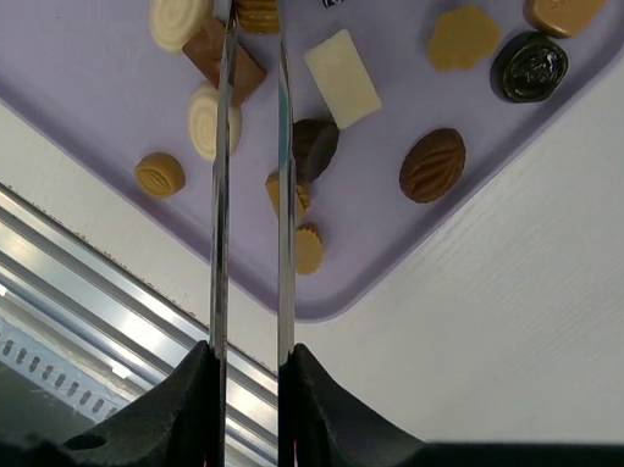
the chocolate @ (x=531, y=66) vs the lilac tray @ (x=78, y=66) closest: chocolate
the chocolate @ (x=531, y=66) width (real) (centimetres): 3
